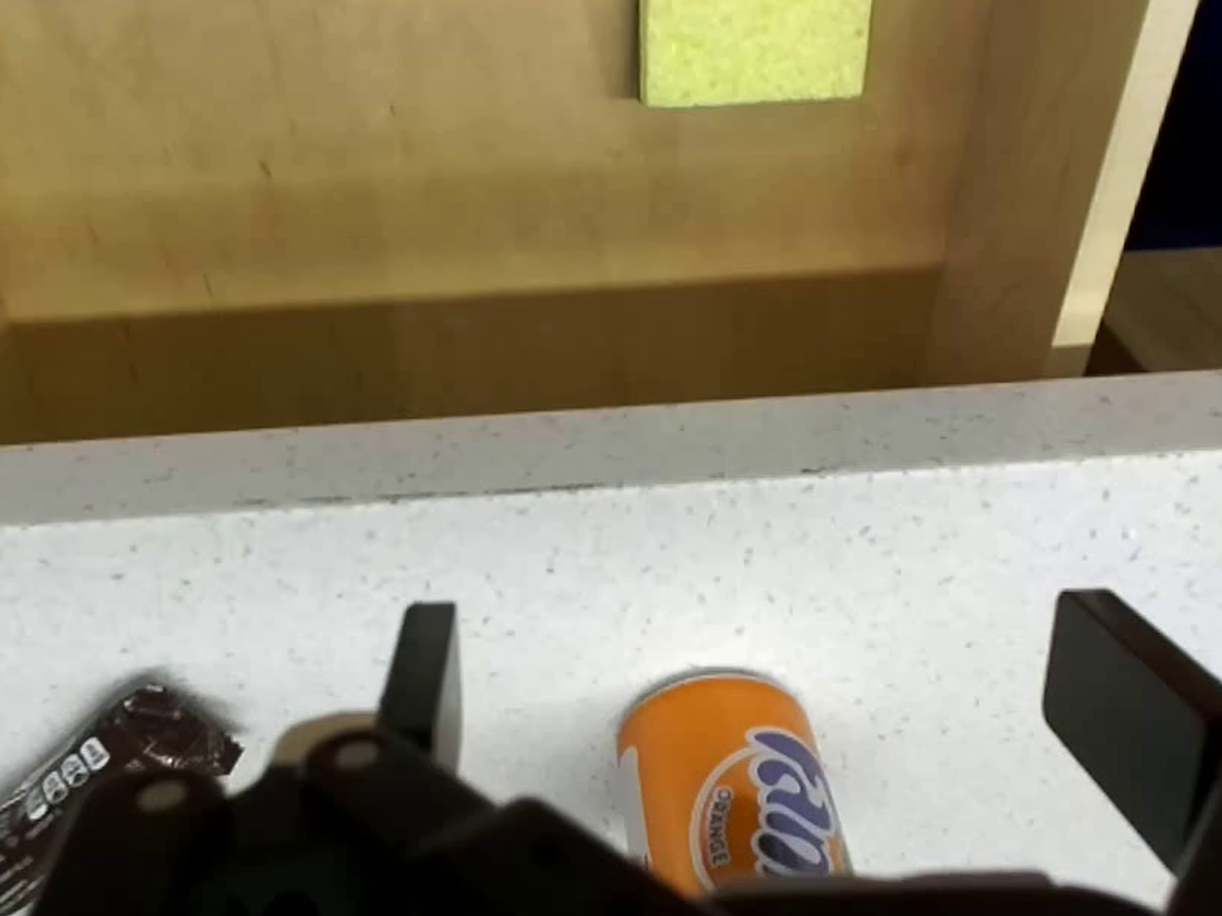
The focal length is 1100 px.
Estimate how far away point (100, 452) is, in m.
0.291
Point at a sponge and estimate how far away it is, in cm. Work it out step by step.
Pixel: (743, 42)
Opposite edges: (641, 45), (867, 45)
Size in pixels = 867 - 641 = 226 px
Physical size ~ 6.8 cm
Distance = focal length * physical size / size in pixels = 1100 * 6.8 / 226 = 33.1 cm
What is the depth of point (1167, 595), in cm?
30.2
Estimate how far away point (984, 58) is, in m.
0.355
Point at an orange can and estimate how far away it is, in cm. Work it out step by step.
Pixel: (724, 781)
Opposite edges: (619, 795), (820, 764)
Size in pixels = sqrt((820 - 619)**2 + (795 - 764)**2) = 203 px
Physical size ~ 5.5 cm
Distance = focal length * physical size / size in pixels = 1100 * 5.5 / 203 = 29.8 cm
